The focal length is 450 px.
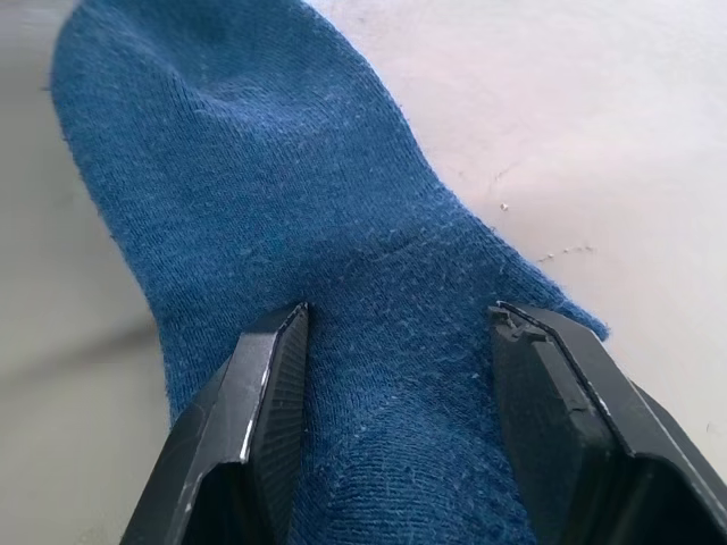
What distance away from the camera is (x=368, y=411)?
9.2cm

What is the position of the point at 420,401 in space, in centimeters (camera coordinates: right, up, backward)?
(1.3, -2.7, -9.4)

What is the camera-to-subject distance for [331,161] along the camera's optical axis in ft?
0.365

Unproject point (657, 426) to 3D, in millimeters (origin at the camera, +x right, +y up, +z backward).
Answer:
(41, -21, -60)

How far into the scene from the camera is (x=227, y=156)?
0.110 meters

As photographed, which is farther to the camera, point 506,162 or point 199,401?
point 506,162

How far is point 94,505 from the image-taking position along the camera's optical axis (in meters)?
0.088

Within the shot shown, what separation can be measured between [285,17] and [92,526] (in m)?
0.131

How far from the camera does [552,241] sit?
0.408ft

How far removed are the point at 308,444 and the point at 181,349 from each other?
0.033 meters

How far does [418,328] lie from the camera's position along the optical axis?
0.100 metres

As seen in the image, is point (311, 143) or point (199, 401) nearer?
point (199, 401)

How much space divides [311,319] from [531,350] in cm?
4.7

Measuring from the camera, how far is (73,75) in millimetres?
112

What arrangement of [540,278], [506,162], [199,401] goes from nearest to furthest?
[199,401]
[540,278]
[506,162]

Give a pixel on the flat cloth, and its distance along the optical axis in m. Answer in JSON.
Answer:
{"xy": [285, 172], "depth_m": 0.110}

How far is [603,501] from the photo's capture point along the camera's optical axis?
60mm
